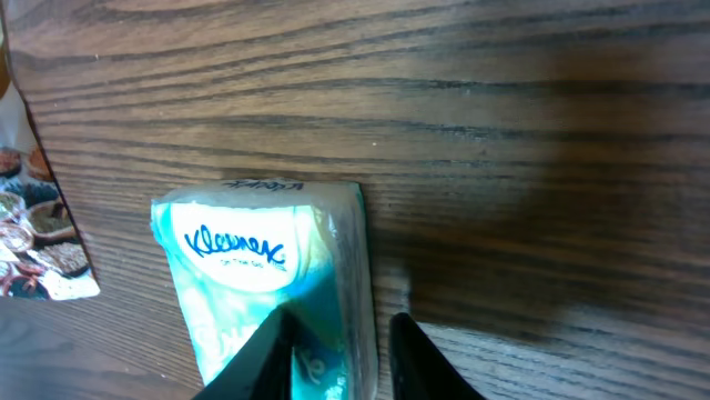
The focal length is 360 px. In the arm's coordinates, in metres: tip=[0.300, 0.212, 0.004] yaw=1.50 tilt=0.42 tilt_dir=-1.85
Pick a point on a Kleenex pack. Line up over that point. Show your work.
Kleenex pack: pixel (261, 279)
Going straight down, the gripper lands at: (351, 330)
Gap right in the image ≈ -0.021 m
Gap up in the image ≈ 0.016 m
Image right, in the arm's axes = (cos(yaw), sin(yaw)) = (cos(1.50), sin(1.50)) = (0.071, 0.997)
Image up, in the arm's axes = (-sin(yaw), cos(yaw)) = (-0.997, 0.071)
Move = gap right × image right + gap up × image up = -0.021 × (0.071, 0.997) + 0.016 × (-0.997, 0.071) = (-0.017, -0.020) m
New position = tip + move = (0.300, 0.212) + (-0.017, -0.020) = (0.283, 0.192) m
Distance to move = √((-0.017)² + (-0.020)²) = 0.026 m
Lined up already (within 0.02 m)? 0.026 ≥ 0.02, so no
